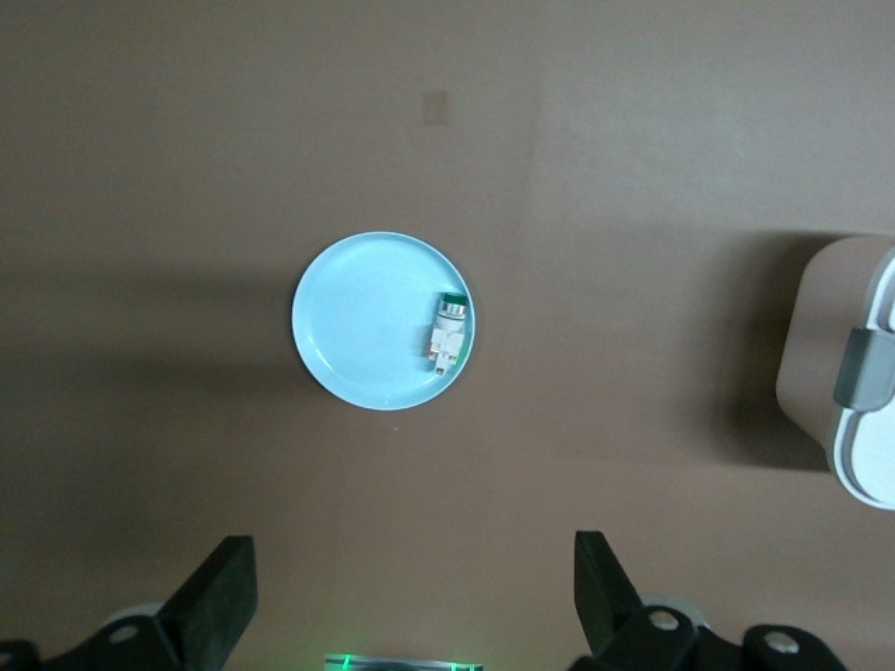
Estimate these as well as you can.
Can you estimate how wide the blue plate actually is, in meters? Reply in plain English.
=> The width of the blue plate is 0.186 meters.
